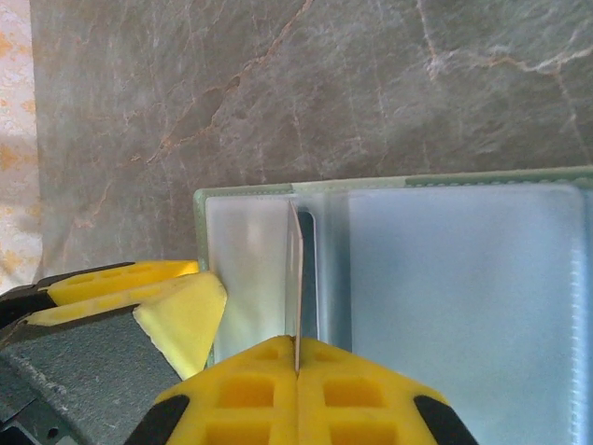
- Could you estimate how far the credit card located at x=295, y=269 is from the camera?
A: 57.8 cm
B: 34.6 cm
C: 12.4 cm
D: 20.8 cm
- C
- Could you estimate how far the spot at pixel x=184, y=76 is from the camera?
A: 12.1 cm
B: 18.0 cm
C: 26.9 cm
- B
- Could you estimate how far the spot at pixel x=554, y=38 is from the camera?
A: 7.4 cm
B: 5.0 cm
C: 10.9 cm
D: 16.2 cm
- A
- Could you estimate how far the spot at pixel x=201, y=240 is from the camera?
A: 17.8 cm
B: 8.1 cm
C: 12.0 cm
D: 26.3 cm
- A
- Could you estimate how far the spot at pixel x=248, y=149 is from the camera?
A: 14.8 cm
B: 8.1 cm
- A
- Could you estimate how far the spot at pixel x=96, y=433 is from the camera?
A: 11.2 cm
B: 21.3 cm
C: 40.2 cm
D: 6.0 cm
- A
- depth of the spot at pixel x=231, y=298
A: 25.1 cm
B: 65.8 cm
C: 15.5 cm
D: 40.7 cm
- C
